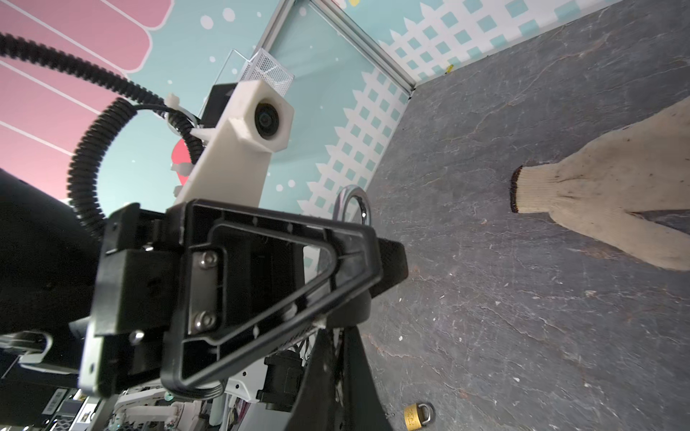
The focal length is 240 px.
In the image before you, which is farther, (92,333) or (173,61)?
(173,61)

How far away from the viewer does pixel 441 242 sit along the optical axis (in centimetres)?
41.8

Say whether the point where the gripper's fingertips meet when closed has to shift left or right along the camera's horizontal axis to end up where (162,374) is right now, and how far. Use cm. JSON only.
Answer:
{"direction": "left", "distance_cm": 6.3}

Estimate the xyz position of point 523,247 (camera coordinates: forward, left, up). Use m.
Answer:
(0.308, -0.235, -0.049)

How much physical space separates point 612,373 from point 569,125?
0.27m

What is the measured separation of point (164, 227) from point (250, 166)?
5.7cm

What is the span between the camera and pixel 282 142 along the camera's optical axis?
151 mm

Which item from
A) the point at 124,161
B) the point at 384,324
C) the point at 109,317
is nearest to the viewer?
the point at 109,317

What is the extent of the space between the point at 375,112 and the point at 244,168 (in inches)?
27.99

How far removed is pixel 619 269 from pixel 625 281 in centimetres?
1.1

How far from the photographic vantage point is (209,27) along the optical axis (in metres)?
0.59

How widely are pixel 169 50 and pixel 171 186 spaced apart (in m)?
0.30

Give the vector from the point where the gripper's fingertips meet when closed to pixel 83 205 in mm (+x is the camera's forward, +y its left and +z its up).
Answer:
(22, 123, 51)

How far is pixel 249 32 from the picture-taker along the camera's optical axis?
62.0cm

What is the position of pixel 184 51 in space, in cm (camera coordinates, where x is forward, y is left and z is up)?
(57.9, 37.2, 34.8)

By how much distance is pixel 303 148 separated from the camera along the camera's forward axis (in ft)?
2.36

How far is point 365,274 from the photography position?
72 mm

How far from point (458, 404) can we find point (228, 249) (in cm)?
34.7

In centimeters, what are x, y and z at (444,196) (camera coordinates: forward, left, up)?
(45.4, -19.8, 1.7)

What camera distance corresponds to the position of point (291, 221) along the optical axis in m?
0.09

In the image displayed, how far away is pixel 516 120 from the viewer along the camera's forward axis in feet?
1.29

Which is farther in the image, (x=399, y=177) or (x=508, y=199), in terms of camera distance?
(x=399, y=177)

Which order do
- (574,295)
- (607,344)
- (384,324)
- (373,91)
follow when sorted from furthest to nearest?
1. (373,91)
2. (384,324)
3. (574,295)
4. (607,344)

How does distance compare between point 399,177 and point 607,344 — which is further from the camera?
point 399,177

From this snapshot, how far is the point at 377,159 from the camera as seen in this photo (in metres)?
0.81

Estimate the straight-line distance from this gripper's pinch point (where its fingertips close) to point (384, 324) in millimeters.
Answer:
395

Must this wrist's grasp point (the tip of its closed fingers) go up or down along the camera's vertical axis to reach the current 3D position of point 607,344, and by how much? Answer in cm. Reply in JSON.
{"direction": "down", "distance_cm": 6.7}
